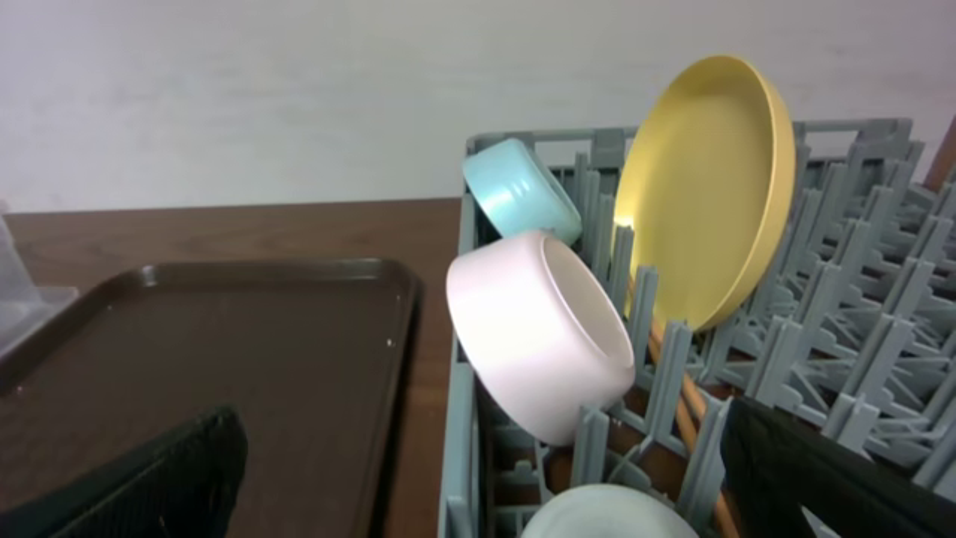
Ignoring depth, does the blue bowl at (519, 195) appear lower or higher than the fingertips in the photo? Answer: Higher.
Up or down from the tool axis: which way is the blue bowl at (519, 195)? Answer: down
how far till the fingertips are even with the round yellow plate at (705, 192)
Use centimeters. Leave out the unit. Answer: 24.9
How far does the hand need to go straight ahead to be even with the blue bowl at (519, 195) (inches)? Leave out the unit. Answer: 11.1
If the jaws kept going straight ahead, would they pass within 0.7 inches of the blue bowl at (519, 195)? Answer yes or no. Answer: No.
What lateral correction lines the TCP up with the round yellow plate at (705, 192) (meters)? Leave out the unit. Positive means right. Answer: 0.157
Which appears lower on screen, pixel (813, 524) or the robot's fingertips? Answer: Pixel (813, 524).
